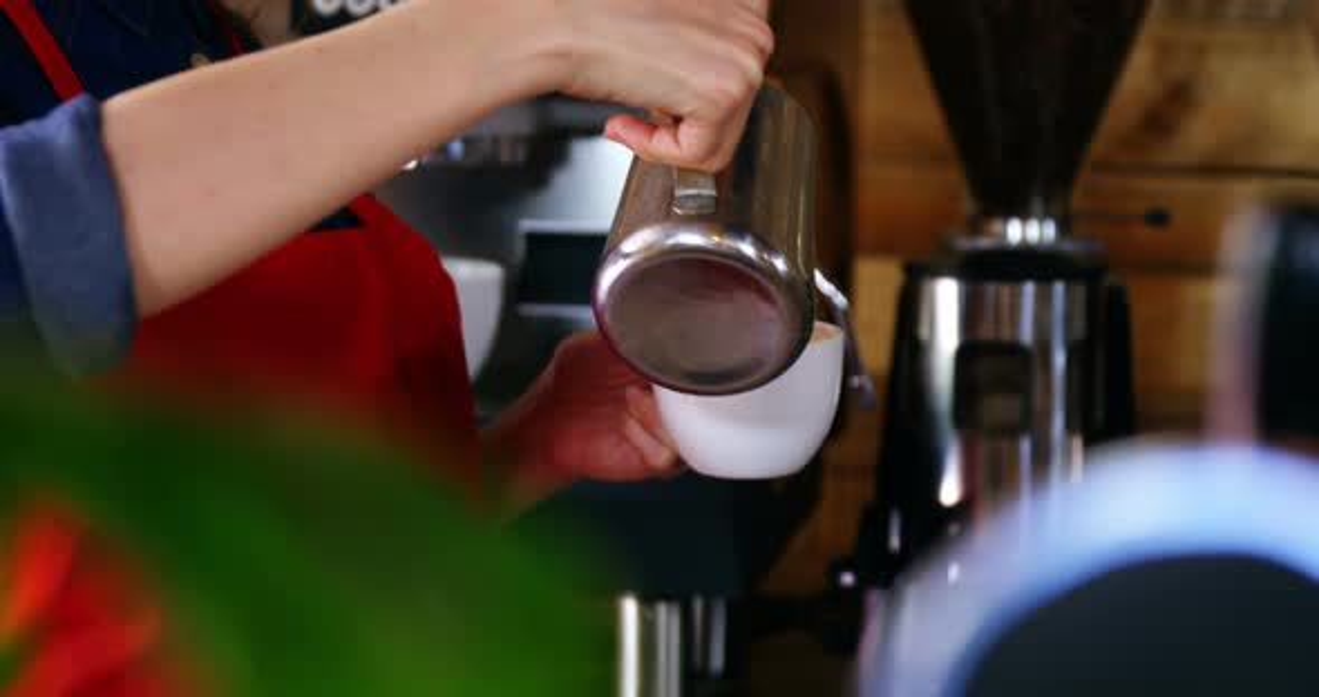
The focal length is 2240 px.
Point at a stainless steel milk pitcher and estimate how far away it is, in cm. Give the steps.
Pixel: (716, 260)
Endpoints: (658, 383), (792, 99)
Apparent span = sqrt((792 - 658)^2 + (383 - 99)^2) = 314 px
Physical span ≈ 12.0 cm
Depth = focal length * physical span / apparent span = 2240 * 12.0 / 314 = 85.6 cm
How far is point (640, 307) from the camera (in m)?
0.858
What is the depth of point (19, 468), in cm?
65.7
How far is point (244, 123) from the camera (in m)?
0.845
